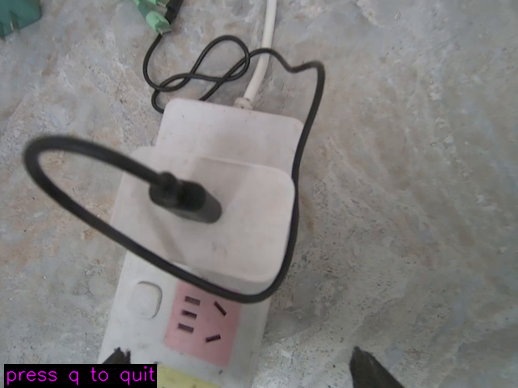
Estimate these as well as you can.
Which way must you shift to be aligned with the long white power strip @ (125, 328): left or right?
From the hand's current position, the long white power strip @ (125, 328) is to the left.
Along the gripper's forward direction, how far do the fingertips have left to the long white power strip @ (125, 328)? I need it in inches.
For the fingertips to be even with the long white power strip @ (125, 328), the arm must advance 1.5 in.
